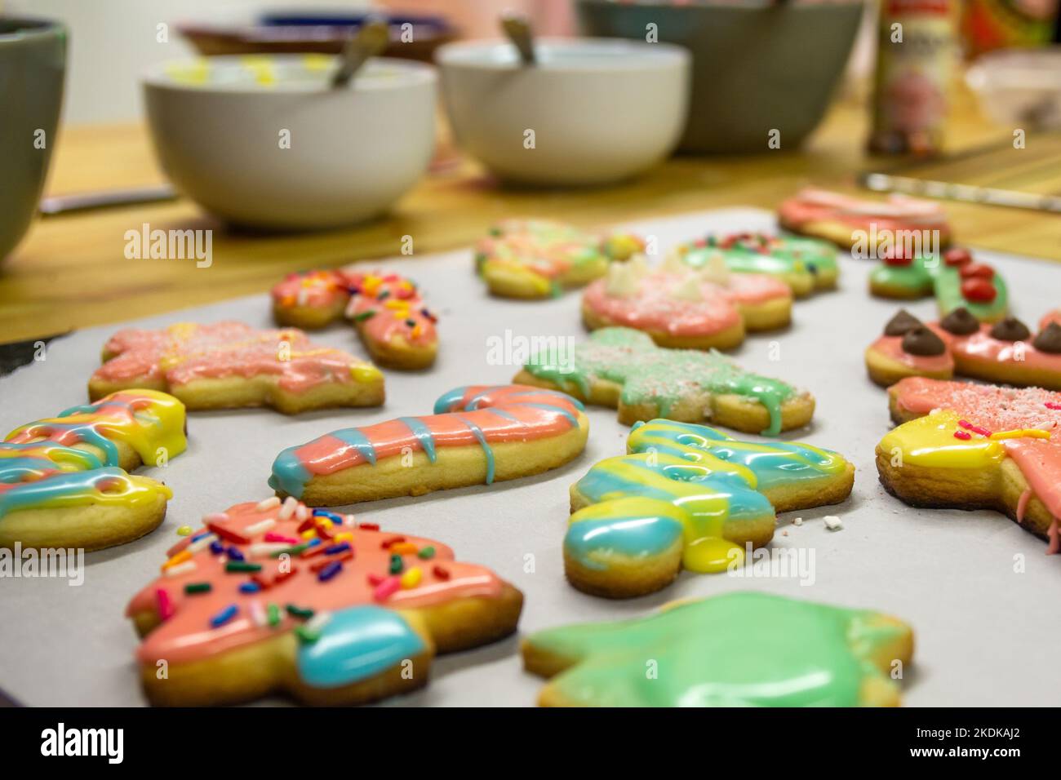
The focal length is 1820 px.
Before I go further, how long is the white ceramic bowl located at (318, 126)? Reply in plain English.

It comes to about 12.8 cm.

